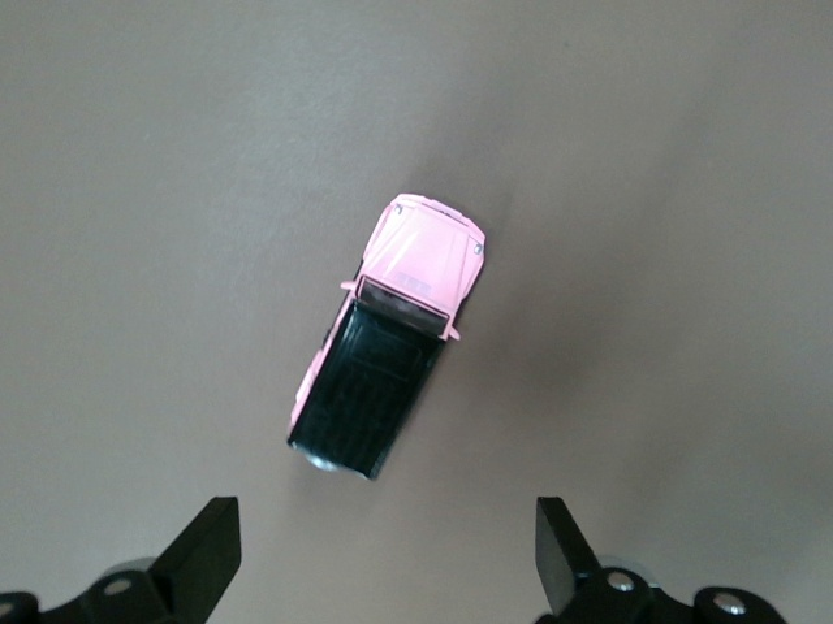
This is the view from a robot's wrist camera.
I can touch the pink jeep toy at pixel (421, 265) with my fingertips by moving 1.0 centimetres right, 8.0 centimetres up and 6.4 centimetres forward.
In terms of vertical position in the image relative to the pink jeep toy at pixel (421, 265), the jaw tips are further down.
